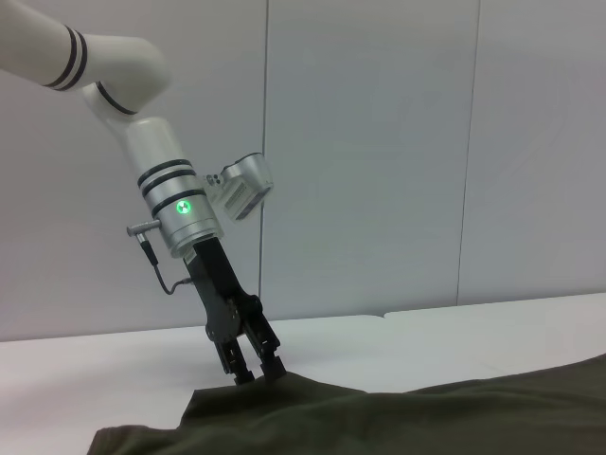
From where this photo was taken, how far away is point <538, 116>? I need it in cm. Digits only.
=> 110.1
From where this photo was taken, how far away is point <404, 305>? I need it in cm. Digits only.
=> 102.5
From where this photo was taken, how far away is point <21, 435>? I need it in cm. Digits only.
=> 50.3
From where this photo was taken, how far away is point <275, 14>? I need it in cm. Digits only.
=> 85.5
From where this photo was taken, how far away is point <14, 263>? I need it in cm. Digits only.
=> 74.7
